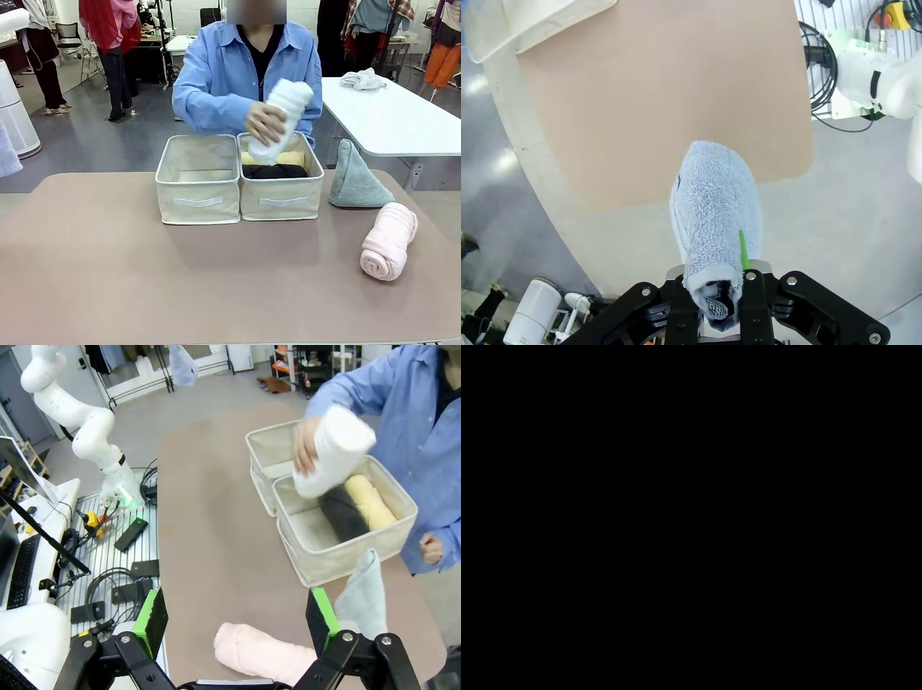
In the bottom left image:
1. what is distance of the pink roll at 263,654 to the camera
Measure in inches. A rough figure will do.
17 inches
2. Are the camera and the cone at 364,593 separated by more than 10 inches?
Yes
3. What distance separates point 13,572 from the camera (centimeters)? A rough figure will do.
85 centimeters
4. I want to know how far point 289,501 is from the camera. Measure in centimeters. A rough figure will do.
65 centimeters
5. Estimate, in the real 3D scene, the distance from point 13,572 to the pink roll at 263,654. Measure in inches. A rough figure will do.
43 inches
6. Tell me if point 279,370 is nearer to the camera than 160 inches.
Yes
